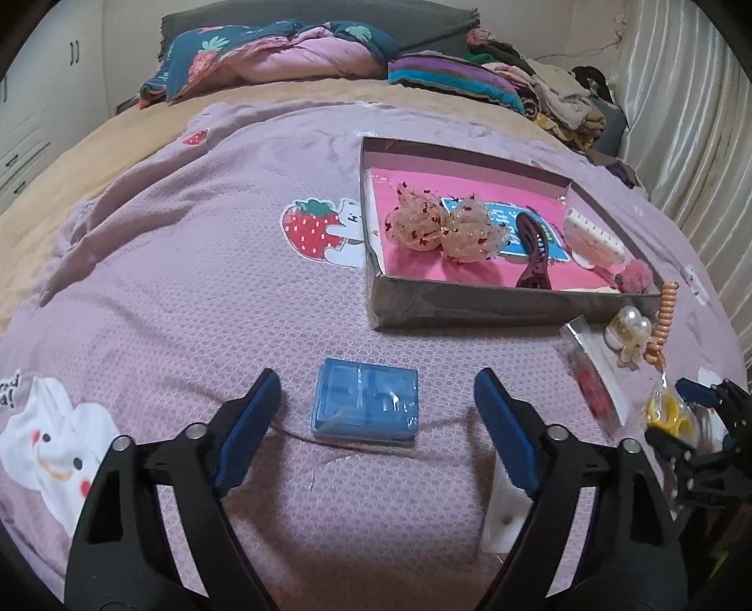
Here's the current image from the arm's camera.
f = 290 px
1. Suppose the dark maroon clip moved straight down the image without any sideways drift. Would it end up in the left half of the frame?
no
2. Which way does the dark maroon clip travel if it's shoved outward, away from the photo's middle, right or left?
right
